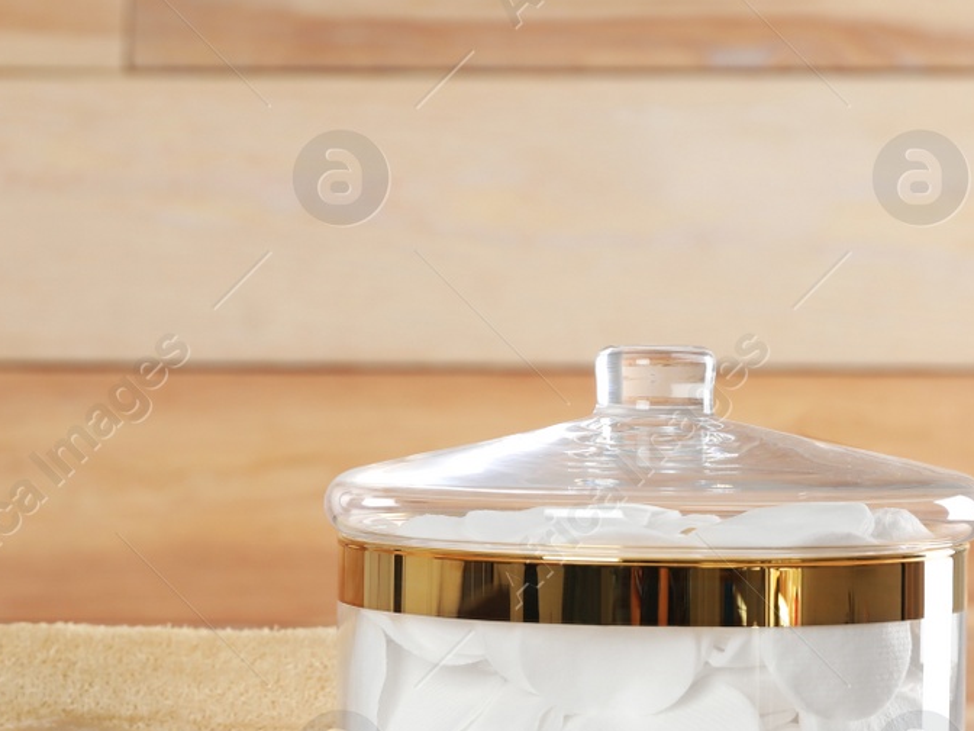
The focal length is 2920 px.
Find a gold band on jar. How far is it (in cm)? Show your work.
Position in the image: (654, 588)
Edges: (342, 582), (960, 596)
Apparent size = √((960 − 342)² + (596 − 582)²) = 618 px
True size ≈ 14.3 cm
Distance = focal length × true size / apparent size = 2920 × 14.3 / 618 = 67.6 cm
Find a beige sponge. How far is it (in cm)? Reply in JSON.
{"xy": [155, 689], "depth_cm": 82.4}
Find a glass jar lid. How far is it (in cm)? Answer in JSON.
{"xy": [661, 485], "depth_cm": 69.1}
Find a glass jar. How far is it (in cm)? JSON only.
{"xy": [654, 709], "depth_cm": 67.1}
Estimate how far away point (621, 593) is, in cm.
67.2
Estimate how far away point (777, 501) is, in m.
0.682
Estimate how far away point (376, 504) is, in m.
0.708
